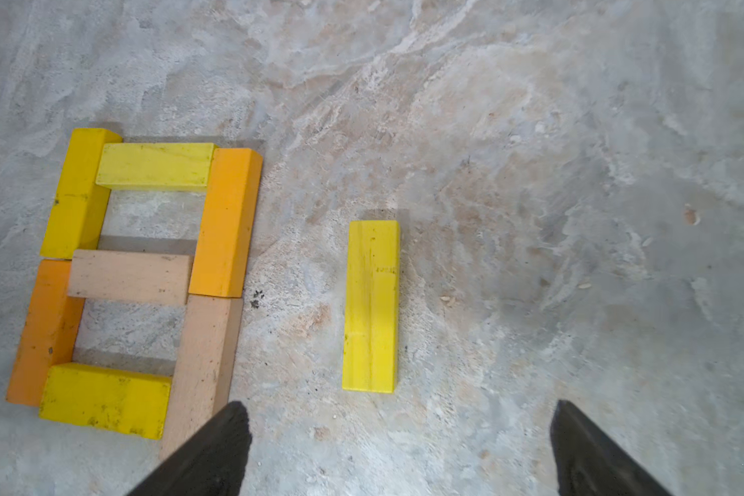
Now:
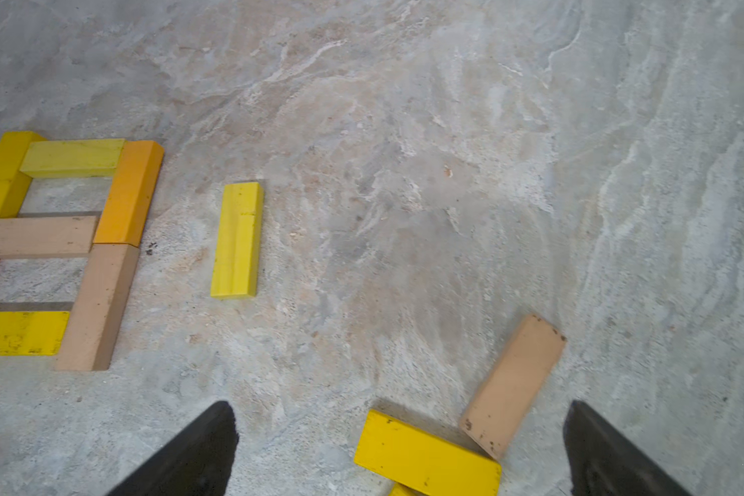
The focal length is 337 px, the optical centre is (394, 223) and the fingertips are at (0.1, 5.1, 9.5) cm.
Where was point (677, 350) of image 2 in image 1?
out of view
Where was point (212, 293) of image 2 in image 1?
[344, 381]
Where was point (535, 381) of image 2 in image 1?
out of view
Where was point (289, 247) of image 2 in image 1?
[440, 317]
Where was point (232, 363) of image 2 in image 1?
[371, 476]
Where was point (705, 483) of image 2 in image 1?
out of view
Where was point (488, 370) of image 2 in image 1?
out of view
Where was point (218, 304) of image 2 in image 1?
[348, 391]
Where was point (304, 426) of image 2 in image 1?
out of view
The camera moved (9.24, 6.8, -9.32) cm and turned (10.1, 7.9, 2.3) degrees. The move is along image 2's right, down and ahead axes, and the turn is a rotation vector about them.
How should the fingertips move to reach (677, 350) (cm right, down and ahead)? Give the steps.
Match in image 1: out of view, so can't triangulate
Depth ≈ 24.5 cm
Right of the camera ≈ 20.7 cm
Down from the camera ≈ 8.6 cm
Offset = (right, down, depth) - fingertips = (20.7, 8.6, 24.5) - (0.1, 5.1, 9.5) = (20.6, 3.5, 15.0) cm
If I closed now, would that point be between the fingertips? no
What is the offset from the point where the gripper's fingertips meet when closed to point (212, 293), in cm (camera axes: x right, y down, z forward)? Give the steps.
Match in image 1: (344, 381)
Lens distortion: small
Corrected for the turn = (344, 381) rotated by (-10.1, -7.9, -2.3) degrees = (295, 471)
Parallax in y = 471 - 293 = 178 px
Pixels from centre = 471 - 223 = 248 px
Depth = (focal length · move down - pixels from centre · move ahead) / parallax = (337 · 6.8 - 248 · (-9.32)) / 178 = (2291.6 - (-2311.36)) / 178 = 4602.96 / 178 = 25.9 cm
Right of the camera ≈ -14.0 cm
Down from the camera ≈ 4.9 cm
Offset = (right, down, depth) - fingertips = (-14.0, 4.9, 25.9) - (0.1, 5.1, 9.5) = (-14.1, -0.2, 16.4) cm
If I closed now, would that point be between the fingertips? no
